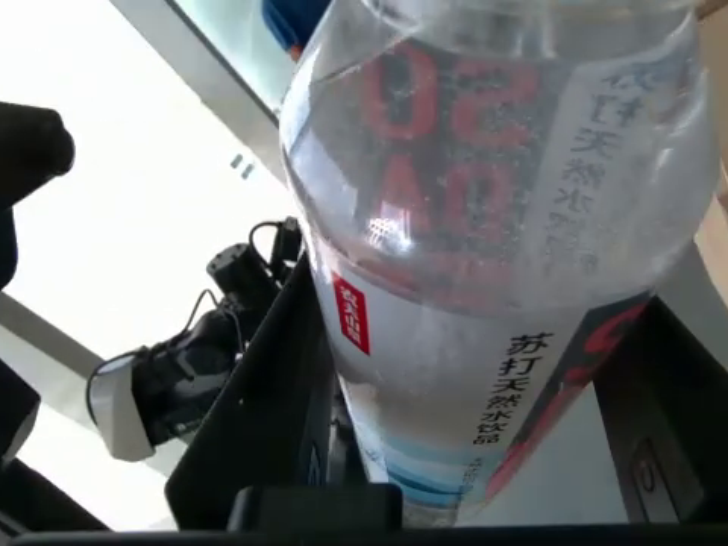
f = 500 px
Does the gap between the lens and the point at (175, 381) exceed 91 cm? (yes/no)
no

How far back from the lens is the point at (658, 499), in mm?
It's 78 mm away.

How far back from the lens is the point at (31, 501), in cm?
25.9 cm or so.

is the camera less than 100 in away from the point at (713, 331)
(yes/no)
yes

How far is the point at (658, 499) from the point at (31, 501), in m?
I'd say 0.290 m.

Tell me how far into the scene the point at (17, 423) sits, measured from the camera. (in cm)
About 23.5 cm from the camera.

